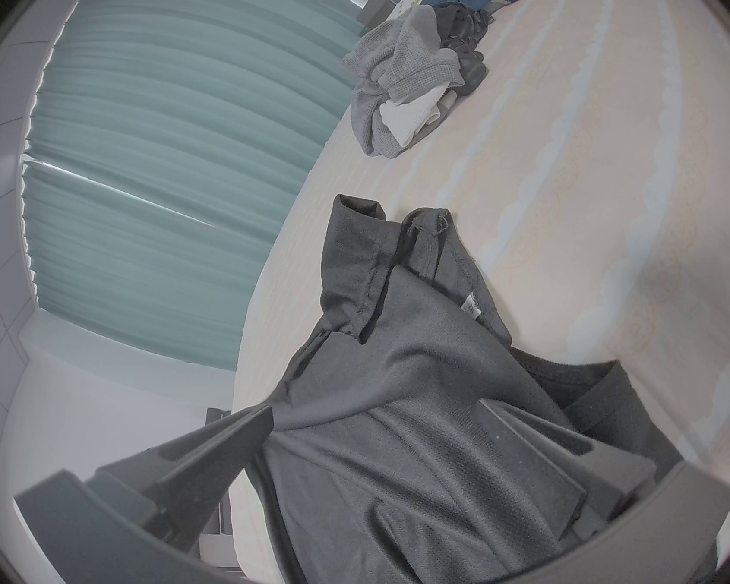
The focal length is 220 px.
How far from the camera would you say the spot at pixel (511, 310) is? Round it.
11 centimeters

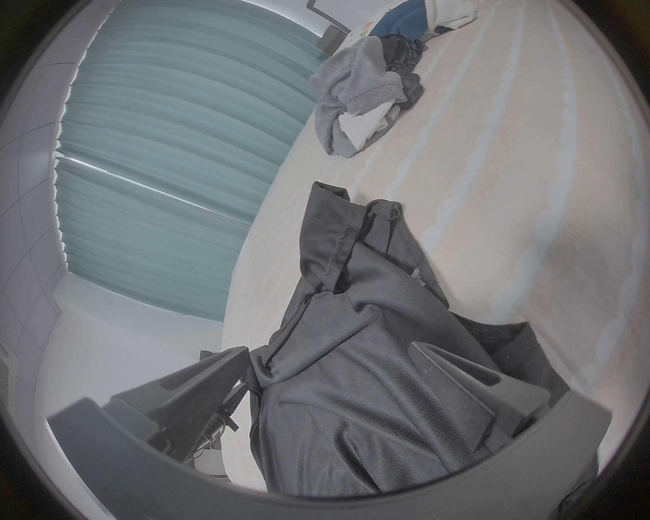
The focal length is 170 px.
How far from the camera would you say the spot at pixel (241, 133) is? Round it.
108 centimeters

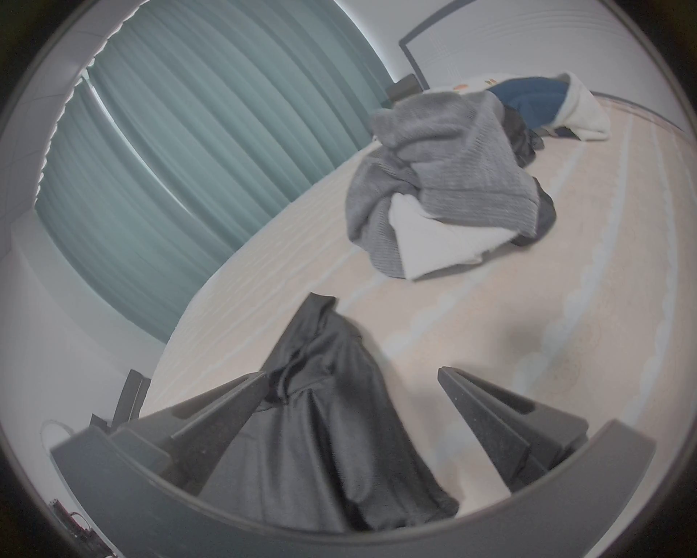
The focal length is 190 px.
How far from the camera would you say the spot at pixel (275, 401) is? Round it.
14 centimeters

